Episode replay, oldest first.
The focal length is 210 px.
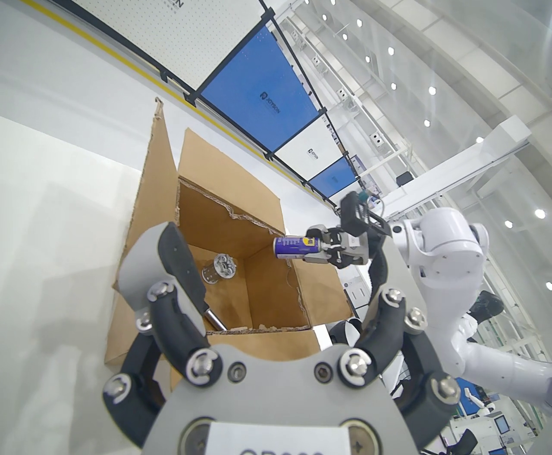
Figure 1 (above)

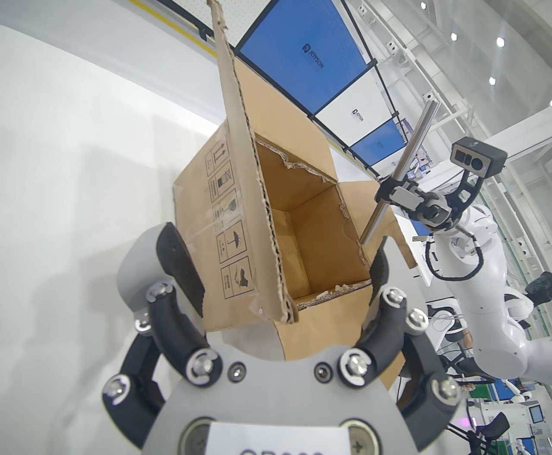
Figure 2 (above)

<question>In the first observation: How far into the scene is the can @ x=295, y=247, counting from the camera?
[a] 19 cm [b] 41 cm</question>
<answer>[b] 41 cm</answer>
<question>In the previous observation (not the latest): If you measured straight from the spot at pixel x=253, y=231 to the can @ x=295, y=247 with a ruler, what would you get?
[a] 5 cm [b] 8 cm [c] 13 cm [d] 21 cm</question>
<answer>[c] 13 cm</answer>
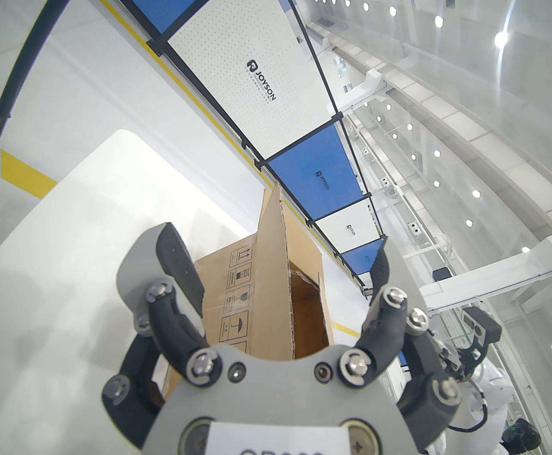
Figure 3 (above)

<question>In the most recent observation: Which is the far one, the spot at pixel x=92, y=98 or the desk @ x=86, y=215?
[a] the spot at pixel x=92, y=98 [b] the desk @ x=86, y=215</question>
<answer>[a] the spot at pixel x=92, y=98</answer>
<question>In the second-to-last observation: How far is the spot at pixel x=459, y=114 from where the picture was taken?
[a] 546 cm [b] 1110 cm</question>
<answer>[a] 546 cm</answer>
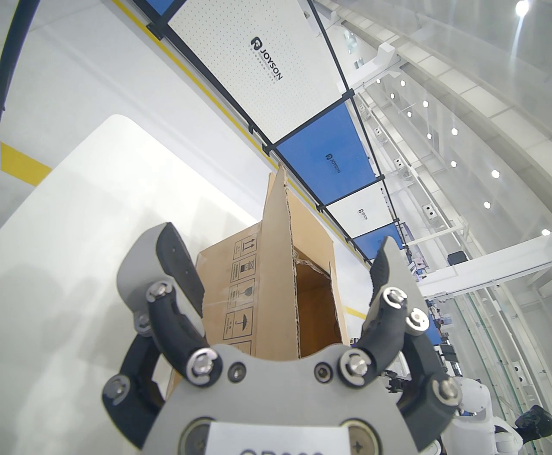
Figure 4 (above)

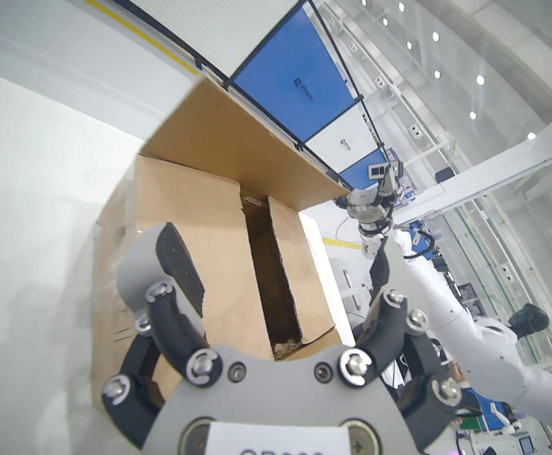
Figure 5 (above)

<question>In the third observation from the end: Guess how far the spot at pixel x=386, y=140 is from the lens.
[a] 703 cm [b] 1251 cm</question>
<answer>[a] 703 cm</answer>
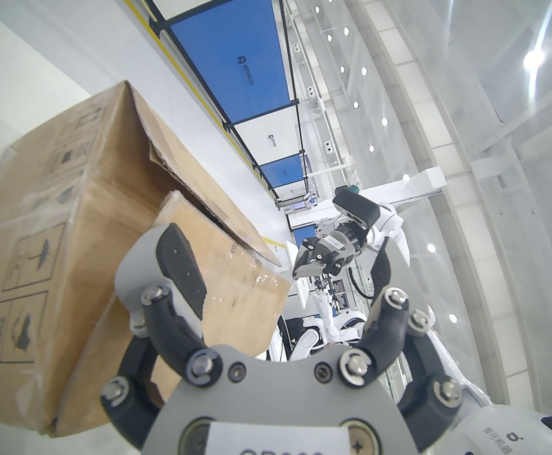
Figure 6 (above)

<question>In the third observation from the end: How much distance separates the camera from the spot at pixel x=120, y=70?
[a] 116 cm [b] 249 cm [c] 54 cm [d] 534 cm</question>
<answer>[a] 116 cm</answer>
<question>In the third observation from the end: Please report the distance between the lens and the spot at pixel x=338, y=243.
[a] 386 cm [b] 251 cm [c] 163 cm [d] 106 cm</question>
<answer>[a] 386 cm</answer>
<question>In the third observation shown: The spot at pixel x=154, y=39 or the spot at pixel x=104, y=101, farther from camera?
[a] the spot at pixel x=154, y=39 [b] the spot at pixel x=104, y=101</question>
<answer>[a] the spot at pixel x=154, y=39</answer>
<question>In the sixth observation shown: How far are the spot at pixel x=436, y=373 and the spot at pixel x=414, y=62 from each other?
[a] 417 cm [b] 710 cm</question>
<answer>[b] 710 cm</answer>
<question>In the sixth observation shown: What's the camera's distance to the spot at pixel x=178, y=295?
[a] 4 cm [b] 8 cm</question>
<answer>[b] 8 cm</answer>
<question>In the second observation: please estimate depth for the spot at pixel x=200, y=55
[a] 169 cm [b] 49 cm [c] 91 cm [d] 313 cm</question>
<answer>[a] 169 cm</answer>
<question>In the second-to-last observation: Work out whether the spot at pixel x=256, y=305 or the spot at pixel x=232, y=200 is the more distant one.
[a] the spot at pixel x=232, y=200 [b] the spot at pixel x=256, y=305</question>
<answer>[a] the spot at pixel x=232, y=200</answer>
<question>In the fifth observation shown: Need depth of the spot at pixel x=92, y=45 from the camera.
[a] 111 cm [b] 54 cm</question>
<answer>[a] 111 cm</answer>
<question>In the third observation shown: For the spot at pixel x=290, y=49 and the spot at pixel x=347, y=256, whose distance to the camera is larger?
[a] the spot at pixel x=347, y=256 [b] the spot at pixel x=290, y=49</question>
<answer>[a] the spot at pixel x=347, y=256</answer>
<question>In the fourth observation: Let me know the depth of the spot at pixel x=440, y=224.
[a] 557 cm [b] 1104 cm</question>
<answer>[a] 557 cm</answer>
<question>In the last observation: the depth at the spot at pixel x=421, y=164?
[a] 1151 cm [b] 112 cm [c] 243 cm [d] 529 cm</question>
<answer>[d] 529 cm</answer>
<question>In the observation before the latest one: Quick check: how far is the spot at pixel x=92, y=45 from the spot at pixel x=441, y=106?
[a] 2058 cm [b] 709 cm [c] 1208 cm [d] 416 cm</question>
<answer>[b] 709 cm</answer>
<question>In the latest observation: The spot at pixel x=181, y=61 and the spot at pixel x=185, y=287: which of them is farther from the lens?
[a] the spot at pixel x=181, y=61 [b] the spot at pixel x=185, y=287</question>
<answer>[a] the spot at pixel x=181, y=61</answer>
